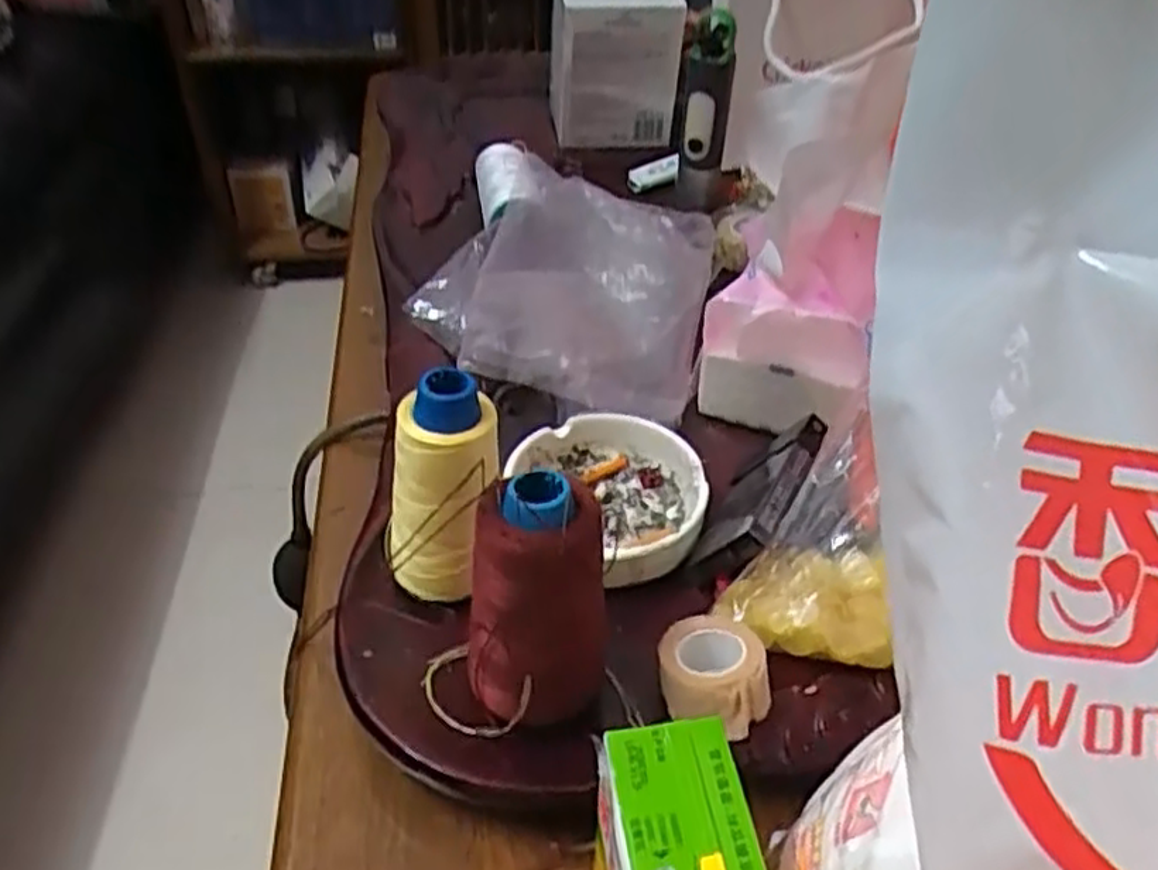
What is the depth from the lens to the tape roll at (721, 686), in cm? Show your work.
Opposite edges: (730, 618), (730, 742)
True size across the line of sight ≈ 5.2 cm
Apparent size = 742 − 618 = 124 px
Focal length ≈ 920 px
Distance = focal length × true size / apparent size = 920 × 5.2 / 124 = 38.6 cm
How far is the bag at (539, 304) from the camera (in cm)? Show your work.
Opposite edges: (411, 296), (690, 398)
True size across the line of sight ≈ 18.8 cm
Apparent size = √((690 − 411)² + (398 − 296)²) = 297 px
Distance = focal length × true size / apparent size = 920 × 18.8 / 297 = 58.2 cm
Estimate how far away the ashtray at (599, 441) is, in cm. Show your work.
Opposite edges: (538, 429), (669, 573)
True size across the line of sight ≈ 10.1 cm
Apparent size = √((669 − 538)² + (573 − 429)²) = 195 px
Distance = focal length × true size / apparent size = 920 × 10.1 / 195 = 47.7 cm
